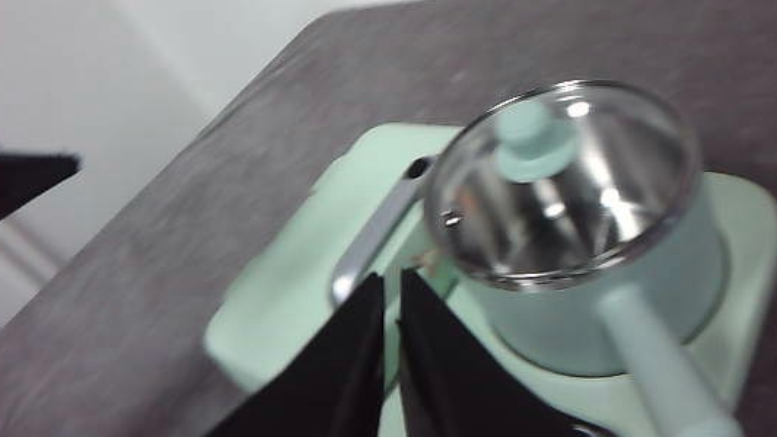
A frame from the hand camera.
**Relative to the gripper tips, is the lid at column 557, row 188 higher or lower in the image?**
higher

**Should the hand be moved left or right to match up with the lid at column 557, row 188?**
right

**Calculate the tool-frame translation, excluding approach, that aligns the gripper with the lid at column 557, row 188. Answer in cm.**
right: 9.2 centimetres, then down: 8.6 centimetres

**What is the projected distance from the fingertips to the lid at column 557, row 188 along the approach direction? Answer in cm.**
22.2 centimetres

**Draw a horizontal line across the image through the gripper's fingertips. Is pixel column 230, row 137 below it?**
no

